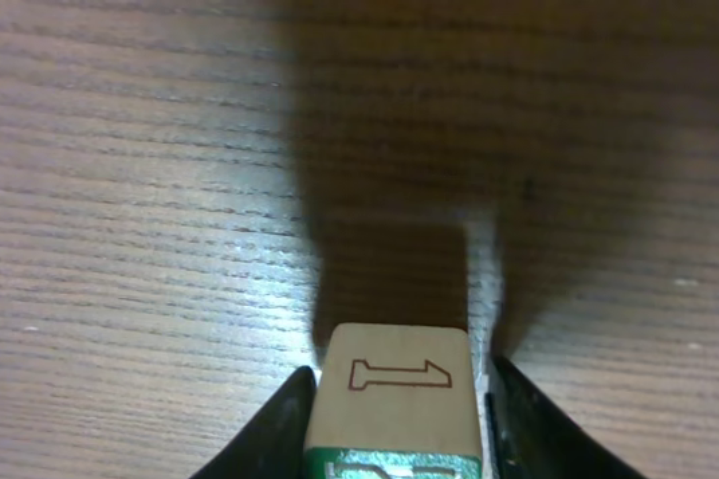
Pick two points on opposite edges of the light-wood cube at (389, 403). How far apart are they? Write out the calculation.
Physical size: about 3.0 cm
Endpoints: (314, 403), (475, 403)
Size in pixels = 475 - 314 = 161 px
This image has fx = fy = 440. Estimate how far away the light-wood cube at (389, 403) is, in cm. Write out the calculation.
Distance from the camera = focal length * physical size / size in pixels = 440 * 3.0 / 161 = 8.2 cm
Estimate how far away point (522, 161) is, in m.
0.076
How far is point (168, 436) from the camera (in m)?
0.120
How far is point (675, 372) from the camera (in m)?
0.097
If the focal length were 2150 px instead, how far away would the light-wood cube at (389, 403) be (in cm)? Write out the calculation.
Distance from the camera = focal length * physical size / size in pixels = 2150 * 3.0 / 161 = 40.1 cm
